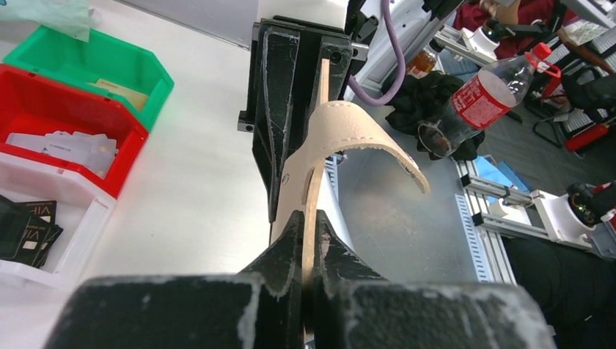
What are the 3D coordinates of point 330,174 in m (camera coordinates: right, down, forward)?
(0.046, 0.001, 0.647)

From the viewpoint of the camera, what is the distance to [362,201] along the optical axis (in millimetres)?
647

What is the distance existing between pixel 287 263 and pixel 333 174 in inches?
22.41

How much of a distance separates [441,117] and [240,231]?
552 mm

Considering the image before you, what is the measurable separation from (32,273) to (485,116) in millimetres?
774

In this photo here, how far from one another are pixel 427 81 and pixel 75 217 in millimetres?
829

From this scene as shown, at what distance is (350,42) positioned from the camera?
0.207m

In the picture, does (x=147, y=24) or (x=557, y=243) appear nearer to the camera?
(x=147, y=24)

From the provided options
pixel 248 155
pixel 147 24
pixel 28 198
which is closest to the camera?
pixel 28 198

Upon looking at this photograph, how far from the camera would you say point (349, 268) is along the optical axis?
79 millimetres

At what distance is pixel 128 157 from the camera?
1.487 feet

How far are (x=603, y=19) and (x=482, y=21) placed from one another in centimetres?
63.1

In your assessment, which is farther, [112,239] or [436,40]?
[436,40]

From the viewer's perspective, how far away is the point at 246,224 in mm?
518

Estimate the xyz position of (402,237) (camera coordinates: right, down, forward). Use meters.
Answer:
(0.194, 0.129, 0.643)

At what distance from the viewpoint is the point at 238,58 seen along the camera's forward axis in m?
0.714

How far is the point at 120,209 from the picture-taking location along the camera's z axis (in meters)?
0.449

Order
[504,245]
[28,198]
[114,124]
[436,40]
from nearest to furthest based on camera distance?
[28,198], [114,124], [504,245], [436,40]

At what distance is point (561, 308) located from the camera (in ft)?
2.496

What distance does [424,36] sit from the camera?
31.11 inches

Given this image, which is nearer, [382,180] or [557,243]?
[382,180]

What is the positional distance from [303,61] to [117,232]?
0.369 metres

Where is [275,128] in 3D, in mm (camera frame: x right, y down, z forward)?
(-21, -29, 205)
